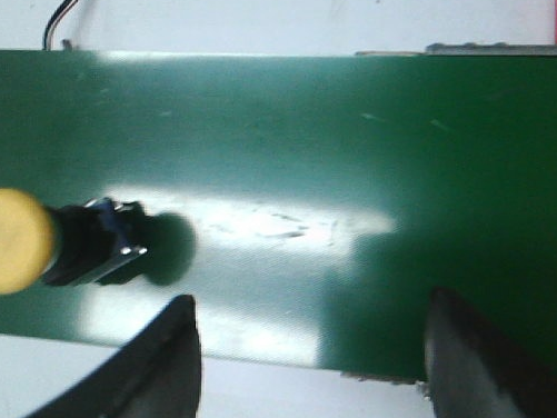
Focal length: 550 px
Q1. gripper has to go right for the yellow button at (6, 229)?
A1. No.

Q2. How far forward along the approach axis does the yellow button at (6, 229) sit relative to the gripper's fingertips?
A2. About 6.4 cm.

